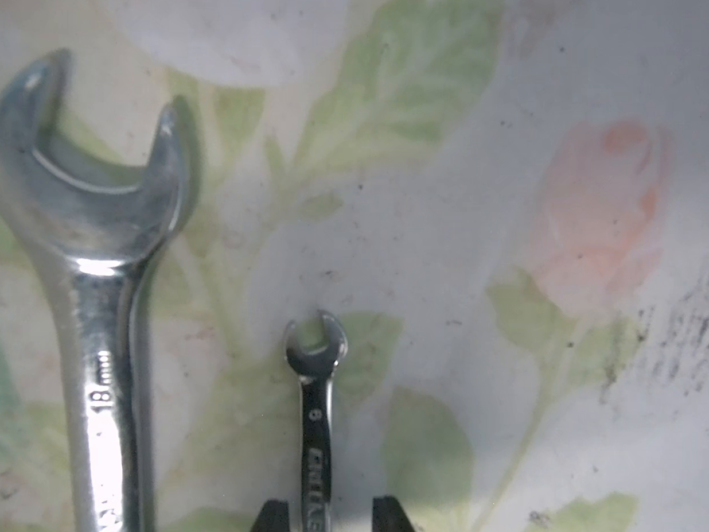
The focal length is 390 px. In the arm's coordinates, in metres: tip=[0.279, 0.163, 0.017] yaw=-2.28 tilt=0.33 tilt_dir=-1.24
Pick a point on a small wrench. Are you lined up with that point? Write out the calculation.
Small wrench: at (313, 365)
Spot straight below the gripper: (317, 496)
Gap right in the image ≈ -0.001 m
Gap up in the image ≈ 0.033 m
Image right, in the arm's axes = (cos(yaw), sin(yaw)) = (cos(-2.28), sin(-2.28)) = (-0.651, -0.759)
Image up, in the arm's axes = (-sin(yaw), cos(yaw)) = (0.759, -0.651)
Move = gap right × image right + gap up × image up = -0.001 × (-0.651, -0.759) + 0.033 × (0.759, -0.651) = (0.026, -0.021) m
Goal = tip + move = (0.279, 0.163) + (0.026, -0.021) = (0.305, 0.142) m
Length of the move = √(0.026² + (-0.021)²) = 0.033 m
Lined up (within 0.02 m)? 0.033 ≥ 0.02, so no
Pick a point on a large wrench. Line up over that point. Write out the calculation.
Large wrench: at (92, 232)
Spot straight below the gripper: (317, 496)
Gap right in the image ≈ -0.046 m
Gap up in the image ≈ 0.063 m
Image right, in the arm's axes = (cos(yaw), sin(yaw)) = (cos(-2.28), sin(-2.28)) = (-0.651, -0.759)
Image up, in the arm's axes = (-sin(yaw), cos(yaw)) = (0.759, -0.651)
Move = gap right × image right + gap up × image up = -0.046 × (-0.651, -0.759) + 0.063 × (0.759, -0.651) = (0.078, -0.006) m
Goal = tip + move = (0.279, 0.163) + (0.078, -0.006) = (0.357, 0.157) m
Length of the move = √(0.078² + (-0.006)²) = 0.078 m
Lined up already (within 0.02 m)? 0.078 ≥ 0.02, so no
